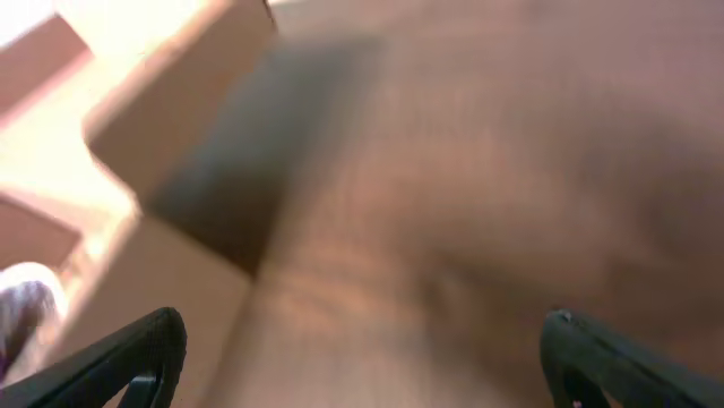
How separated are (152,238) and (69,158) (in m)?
0.09

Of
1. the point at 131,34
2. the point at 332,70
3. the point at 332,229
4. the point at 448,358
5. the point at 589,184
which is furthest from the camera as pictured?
the point at 332,70

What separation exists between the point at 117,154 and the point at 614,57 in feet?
0.95

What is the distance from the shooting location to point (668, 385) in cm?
6.1

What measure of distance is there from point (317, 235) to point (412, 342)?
0.301ft

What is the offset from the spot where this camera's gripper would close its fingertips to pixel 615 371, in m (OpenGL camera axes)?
(0.049, 0.003, 0.026)

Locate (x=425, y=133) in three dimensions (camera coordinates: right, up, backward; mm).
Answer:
(47, 48, -256)

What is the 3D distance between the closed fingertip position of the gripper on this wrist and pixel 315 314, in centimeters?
12.7

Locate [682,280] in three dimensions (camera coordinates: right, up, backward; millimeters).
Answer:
(149, -36, -167)

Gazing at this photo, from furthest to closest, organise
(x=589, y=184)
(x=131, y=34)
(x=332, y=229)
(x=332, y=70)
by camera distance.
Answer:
(x=332, y=70) > (x=131, y=34) > (x=332, y=229) > (x=589, y=184)

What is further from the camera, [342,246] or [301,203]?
[301,203]

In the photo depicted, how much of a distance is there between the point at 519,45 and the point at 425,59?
0.228ft

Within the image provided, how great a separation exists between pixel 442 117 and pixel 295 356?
0.18 m

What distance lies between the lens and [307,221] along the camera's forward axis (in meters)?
0.25

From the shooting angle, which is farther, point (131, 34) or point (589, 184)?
point (131, 34)

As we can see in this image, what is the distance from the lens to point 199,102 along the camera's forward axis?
0.599 feet

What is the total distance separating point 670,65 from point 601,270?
5.68 inches

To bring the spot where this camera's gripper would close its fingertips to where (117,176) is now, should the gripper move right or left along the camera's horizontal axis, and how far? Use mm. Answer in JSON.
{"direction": "left", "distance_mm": 98}

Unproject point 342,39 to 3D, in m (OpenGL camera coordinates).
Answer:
(-0.015, 0.153, -0.343)

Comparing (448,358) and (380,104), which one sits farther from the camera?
(380,104)

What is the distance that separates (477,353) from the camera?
0.18 meters

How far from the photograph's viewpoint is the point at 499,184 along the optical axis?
0.719ft

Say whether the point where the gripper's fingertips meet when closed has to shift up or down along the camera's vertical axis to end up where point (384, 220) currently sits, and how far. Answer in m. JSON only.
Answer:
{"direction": "up", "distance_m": 0.024}

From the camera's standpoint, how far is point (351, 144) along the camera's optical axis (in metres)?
0.27

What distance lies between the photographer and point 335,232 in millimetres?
239

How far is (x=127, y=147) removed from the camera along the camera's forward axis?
0.498ft

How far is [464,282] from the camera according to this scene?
0.20 meters
